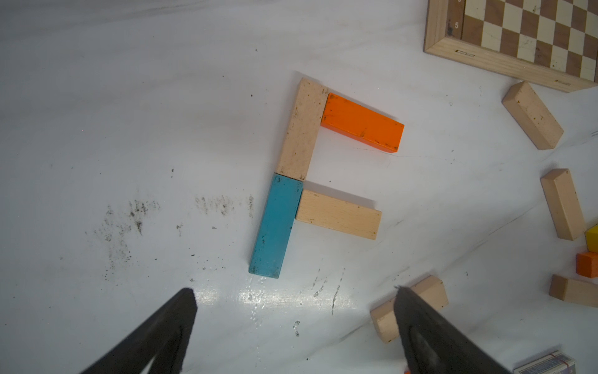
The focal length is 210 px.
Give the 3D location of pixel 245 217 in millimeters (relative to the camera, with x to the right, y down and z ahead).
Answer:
(-50, 32, 204)

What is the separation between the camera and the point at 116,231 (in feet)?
0.60

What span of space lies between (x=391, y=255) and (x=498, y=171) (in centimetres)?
17.8

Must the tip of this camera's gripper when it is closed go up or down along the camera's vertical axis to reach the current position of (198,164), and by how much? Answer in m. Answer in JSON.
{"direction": "up", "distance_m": 0.066}

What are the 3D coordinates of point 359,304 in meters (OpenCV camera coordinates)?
(0.070, 0.128, 0.233)

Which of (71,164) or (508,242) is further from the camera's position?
(508,242)

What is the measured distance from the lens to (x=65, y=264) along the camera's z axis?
0.17 metres

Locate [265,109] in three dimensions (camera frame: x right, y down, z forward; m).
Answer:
(-0.030, -0.066, 0.205)

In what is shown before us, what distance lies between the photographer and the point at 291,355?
21.8 cm

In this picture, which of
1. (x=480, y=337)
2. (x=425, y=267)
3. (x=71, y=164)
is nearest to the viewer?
(x=71, y=164)

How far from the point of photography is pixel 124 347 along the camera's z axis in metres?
0.06

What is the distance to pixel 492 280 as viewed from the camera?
0.892 feet

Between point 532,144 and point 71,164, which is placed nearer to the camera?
point 71,164

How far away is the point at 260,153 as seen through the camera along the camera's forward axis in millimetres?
205

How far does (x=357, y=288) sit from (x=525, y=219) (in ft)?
0.83

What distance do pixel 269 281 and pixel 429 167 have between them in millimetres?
216

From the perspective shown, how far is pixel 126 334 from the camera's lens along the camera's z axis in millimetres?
186

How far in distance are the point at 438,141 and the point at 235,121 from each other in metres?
0.23

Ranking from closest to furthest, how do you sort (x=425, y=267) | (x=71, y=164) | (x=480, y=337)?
1. (x=71, y=164)
2. (x=425, y=267)
3. (x=480, y=337)

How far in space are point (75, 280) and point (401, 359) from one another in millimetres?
340

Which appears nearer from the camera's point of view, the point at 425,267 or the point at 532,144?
the point at 425,267

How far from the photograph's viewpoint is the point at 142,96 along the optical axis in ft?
0.60

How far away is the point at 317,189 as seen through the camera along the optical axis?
0.720 ft

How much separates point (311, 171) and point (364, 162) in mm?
61

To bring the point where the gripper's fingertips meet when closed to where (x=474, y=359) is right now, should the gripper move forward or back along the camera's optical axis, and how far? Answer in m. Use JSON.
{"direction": "back", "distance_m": 0.036}

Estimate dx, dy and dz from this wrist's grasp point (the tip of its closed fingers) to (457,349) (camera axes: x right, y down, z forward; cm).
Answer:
(4.8, -0.4, -3.3)

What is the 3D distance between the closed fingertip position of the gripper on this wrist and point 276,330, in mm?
152
